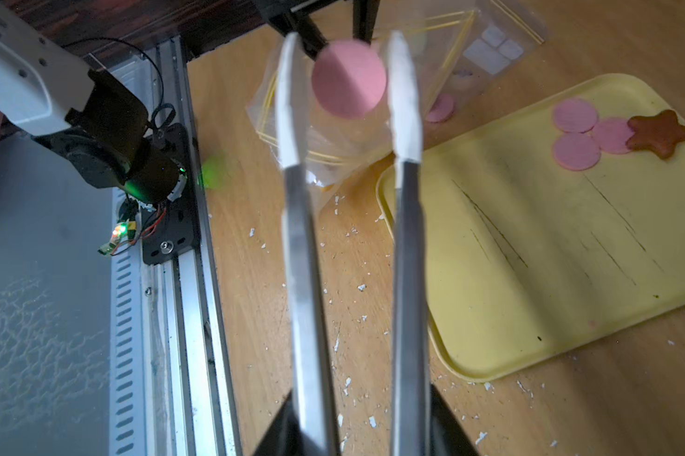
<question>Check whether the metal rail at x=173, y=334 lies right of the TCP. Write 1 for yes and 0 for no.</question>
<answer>0</answer>
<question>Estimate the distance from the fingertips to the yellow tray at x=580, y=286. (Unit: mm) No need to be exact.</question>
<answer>I'd put it at 269 mm.</answer>
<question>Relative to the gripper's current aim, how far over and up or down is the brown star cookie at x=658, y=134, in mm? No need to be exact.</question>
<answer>Slide 295 mm right and 25 mm up.</answer>
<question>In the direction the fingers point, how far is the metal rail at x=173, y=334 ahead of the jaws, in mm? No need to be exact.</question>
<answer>191 mm from the fingertips.</answer>
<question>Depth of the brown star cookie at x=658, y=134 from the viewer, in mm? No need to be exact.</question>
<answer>Looks like 306 mm.</answer>
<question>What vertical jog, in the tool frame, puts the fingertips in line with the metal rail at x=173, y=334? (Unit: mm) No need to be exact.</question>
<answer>Go 166 mm down.</answer>
